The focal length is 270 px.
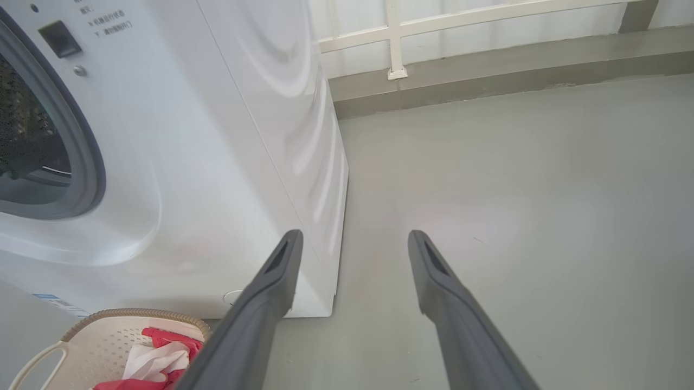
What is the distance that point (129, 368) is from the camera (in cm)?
44.5

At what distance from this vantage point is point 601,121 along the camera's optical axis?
0.71m

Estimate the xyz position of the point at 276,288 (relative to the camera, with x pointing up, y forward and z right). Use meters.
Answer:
(-0.021, 0.078, -0.021)

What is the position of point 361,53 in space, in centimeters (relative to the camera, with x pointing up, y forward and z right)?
(68.3, 109.3, 6.1)

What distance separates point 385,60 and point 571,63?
0.66 meters

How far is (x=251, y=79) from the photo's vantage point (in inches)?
10.30

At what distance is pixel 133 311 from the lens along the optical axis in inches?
16.24

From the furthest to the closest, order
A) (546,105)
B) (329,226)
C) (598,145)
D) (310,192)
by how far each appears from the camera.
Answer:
1. (546,105)
2. (598,145)
3. (329,226)
4. (310,192)

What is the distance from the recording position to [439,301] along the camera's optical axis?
0.08 metres

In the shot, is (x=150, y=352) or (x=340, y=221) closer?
(x=150, y=352)

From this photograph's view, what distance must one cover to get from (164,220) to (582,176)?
2.659 feet

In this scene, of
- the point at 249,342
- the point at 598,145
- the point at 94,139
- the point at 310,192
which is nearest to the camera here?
the point at 249,342

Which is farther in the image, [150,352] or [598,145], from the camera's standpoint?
[598,145]

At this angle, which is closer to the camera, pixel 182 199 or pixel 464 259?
pixel 182 199

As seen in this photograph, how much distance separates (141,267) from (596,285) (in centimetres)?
71.6

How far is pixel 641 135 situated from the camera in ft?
2.08

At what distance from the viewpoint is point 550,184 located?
23.68 inches

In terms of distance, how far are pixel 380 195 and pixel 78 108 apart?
583mm

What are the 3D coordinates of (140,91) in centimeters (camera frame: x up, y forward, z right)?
(9.2, 18.8, -15.0)

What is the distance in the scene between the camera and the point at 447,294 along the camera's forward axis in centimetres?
7.5

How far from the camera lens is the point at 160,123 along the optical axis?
206 mm

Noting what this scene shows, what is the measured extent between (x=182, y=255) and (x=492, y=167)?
2.320ft

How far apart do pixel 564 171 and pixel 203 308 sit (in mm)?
836
